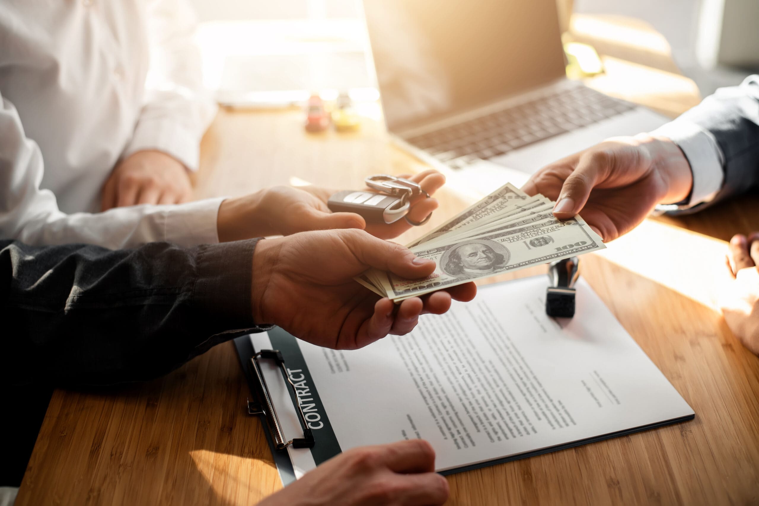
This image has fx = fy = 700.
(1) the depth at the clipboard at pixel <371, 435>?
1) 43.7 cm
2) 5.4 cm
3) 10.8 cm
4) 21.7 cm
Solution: 1
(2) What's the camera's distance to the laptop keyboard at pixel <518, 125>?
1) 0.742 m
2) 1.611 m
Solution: 1
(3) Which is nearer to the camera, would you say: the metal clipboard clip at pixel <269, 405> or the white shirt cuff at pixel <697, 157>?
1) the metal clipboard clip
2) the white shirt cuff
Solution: 1
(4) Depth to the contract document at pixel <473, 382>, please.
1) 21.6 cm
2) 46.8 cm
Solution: 2
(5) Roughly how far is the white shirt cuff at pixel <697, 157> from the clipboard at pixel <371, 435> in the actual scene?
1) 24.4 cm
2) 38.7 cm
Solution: 2
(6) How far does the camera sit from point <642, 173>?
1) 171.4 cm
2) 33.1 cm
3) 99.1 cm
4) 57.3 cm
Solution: 4
